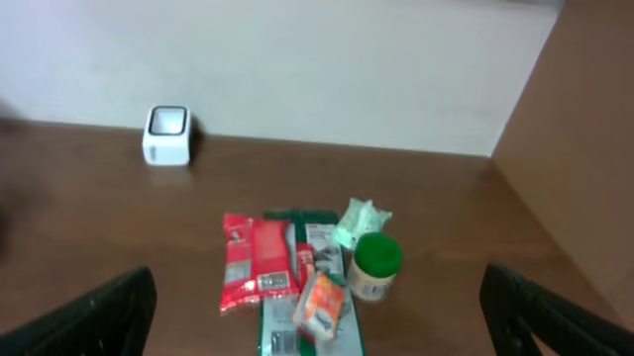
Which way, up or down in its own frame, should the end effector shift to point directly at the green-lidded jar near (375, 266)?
down
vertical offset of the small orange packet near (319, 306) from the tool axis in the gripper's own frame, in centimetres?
down by 26cm
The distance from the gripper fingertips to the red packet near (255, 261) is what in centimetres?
41cm
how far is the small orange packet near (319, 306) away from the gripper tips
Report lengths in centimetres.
35cm
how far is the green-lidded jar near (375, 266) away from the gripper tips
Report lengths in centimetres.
37cm
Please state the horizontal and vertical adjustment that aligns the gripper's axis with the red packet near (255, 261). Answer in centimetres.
left by 9cm, down by 24cm
